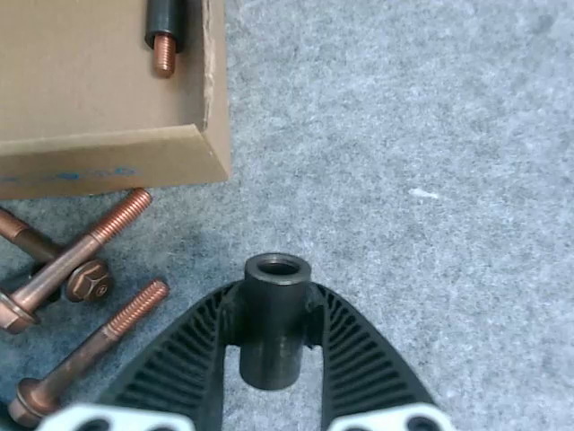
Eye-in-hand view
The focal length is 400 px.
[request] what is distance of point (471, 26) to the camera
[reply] 19.7 cm
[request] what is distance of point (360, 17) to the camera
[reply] 20.3 cm
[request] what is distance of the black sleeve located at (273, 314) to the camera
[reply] 11.3 cm
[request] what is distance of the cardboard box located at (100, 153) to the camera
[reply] 14.4 cm
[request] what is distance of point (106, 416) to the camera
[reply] 7.4 cm
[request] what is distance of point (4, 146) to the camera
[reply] 14.0 cm
